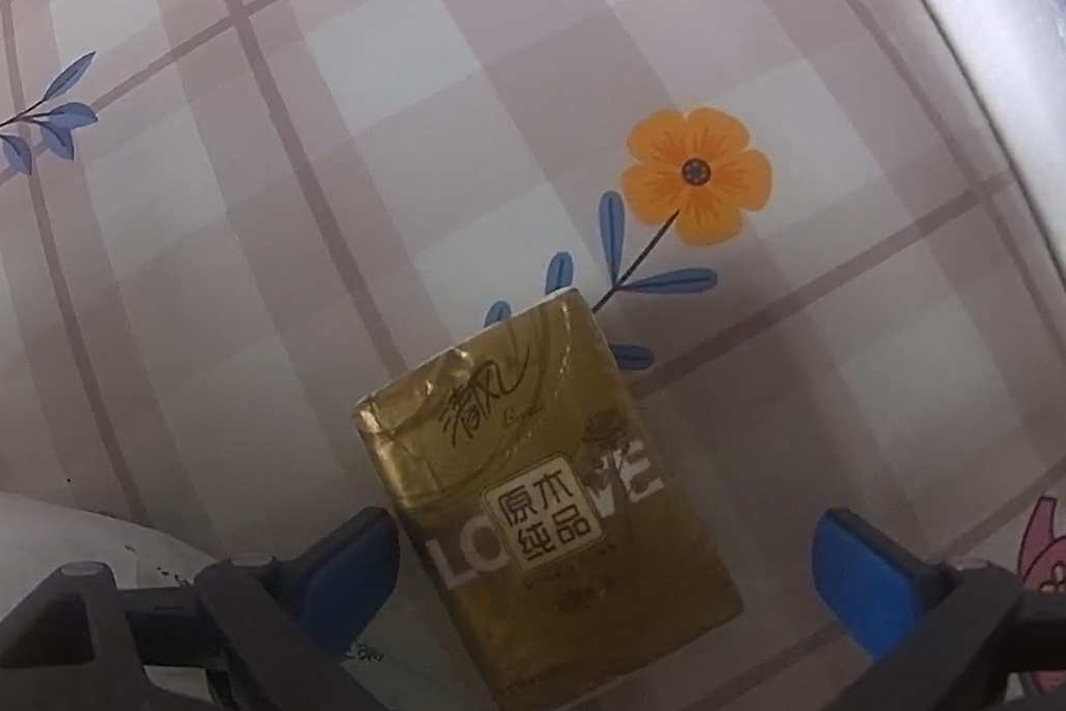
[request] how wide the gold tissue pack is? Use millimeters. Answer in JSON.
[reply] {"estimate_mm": 46}
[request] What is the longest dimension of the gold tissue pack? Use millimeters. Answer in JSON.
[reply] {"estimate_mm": 67}
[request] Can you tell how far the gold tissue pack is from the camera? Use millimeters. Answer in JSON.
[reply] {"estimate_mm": 133}
